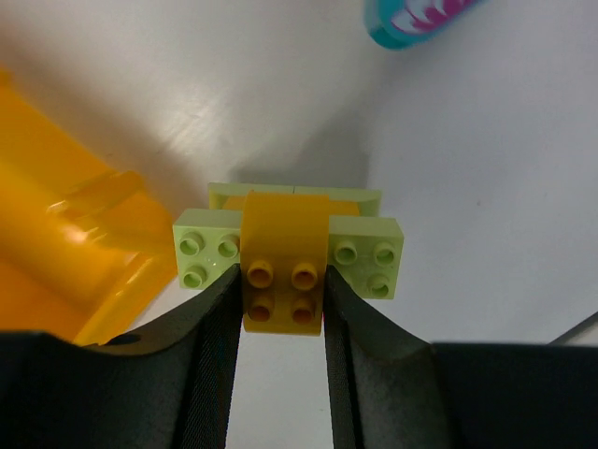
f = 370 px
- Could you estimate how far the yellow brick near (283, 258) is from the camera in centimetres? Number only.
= 13.3
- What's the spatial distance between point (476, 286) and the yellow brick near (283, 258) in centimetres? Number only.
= 18.3
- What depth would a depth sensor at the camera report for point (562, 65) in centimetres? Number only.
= 20.6
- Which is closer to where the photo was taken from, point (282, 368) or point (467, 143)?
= point (467, 143)
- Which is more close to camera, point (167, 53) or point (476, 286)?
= point (167, 53)
